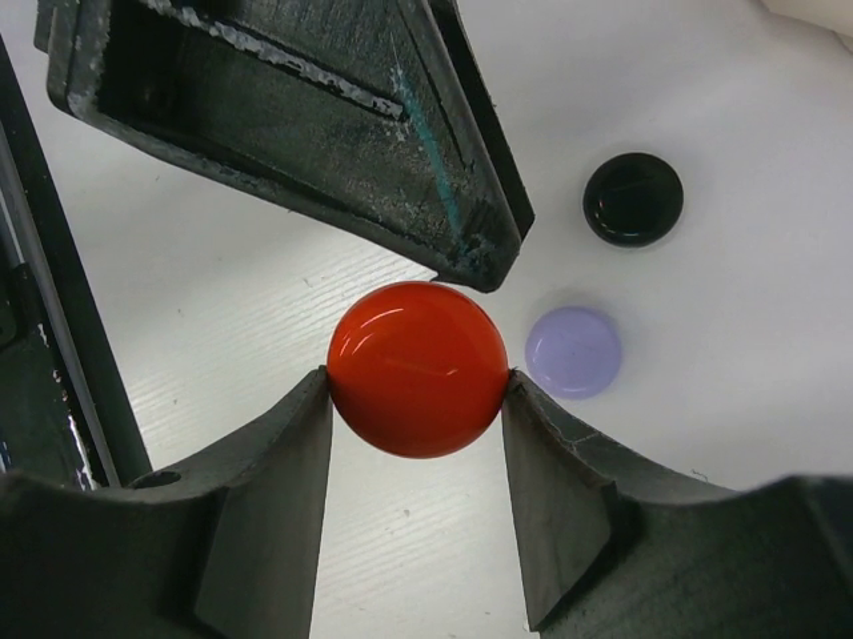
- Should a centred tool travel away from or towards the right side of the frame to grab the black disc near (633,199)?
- towards
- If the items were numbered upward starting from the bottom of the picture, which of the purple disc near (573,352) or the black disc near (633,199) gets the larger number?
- the black disc
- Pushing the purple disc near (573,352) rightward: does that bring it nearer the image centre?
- no
